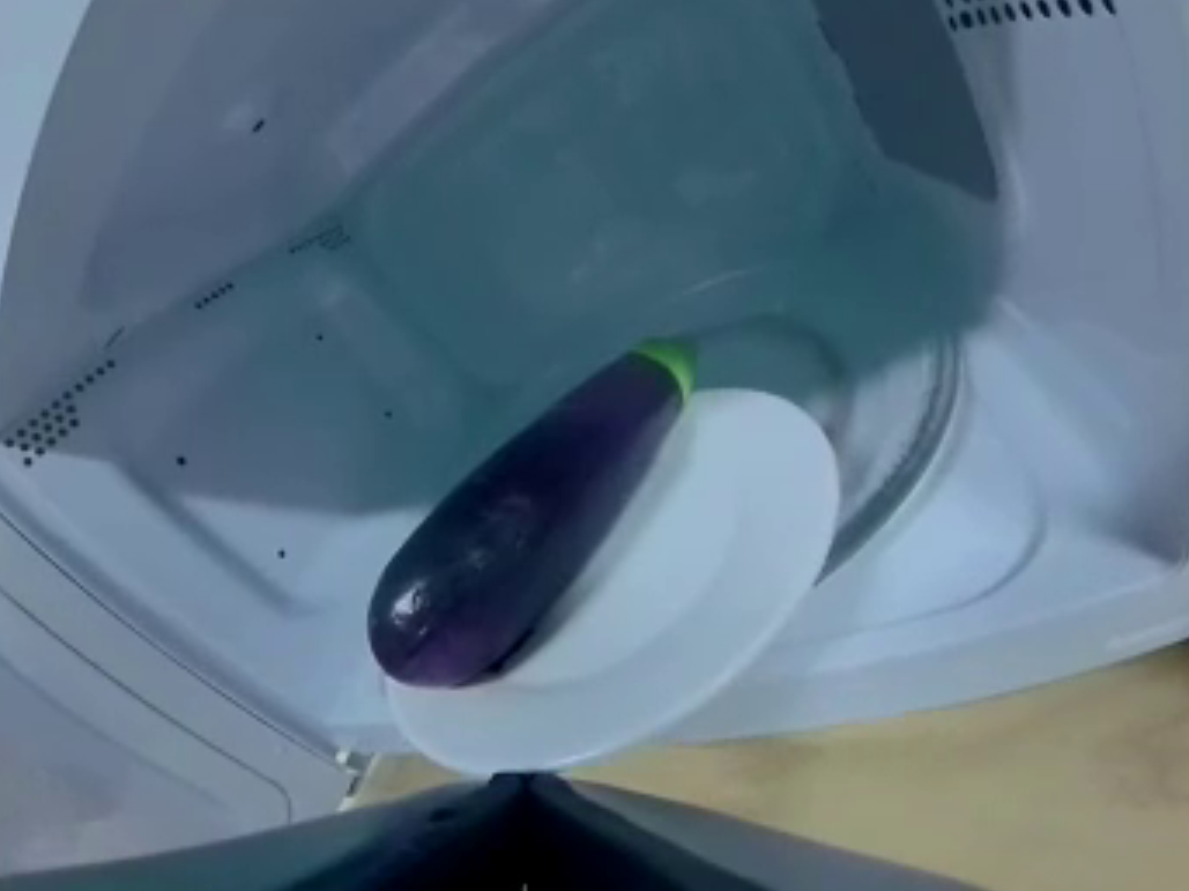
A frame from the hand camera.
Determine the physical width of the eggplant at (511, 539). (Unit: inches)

I'd put it at 1.6 inches.

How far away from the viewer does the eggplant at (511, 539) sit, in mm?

That's 137 millimetres.

